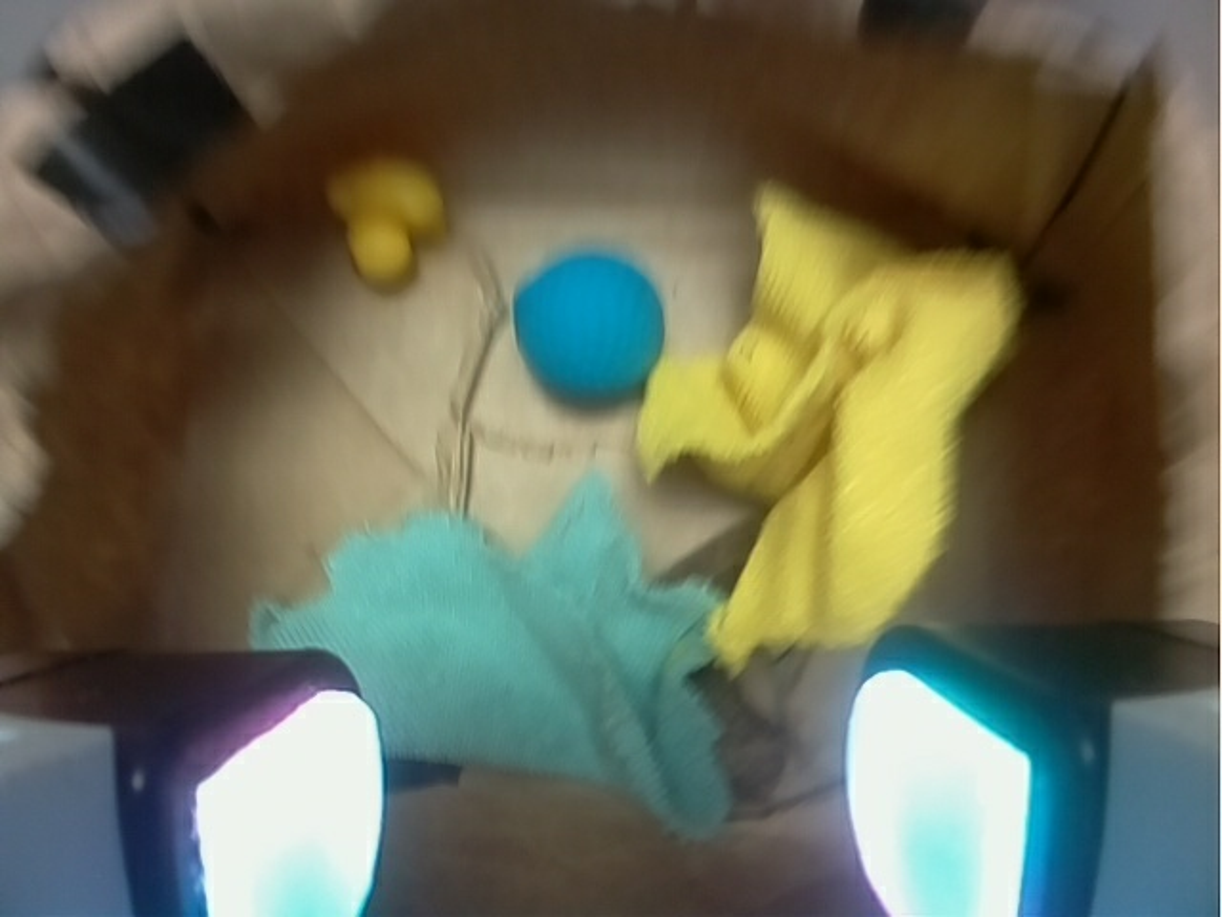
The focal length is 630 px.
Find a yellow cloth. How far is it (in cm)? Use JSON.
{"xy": [850, 440], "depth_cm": 12.2}
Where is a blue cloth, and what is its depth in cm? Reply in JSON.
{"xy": [506, 660], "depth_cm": 16.3}
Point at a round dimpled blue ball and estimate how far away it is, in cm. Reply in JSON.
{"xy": [589, 325], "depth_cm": 15.2}
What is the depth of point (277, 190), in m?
0.173
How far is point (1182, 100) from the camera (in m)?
0.071
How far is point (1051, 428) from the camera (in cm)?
16.0
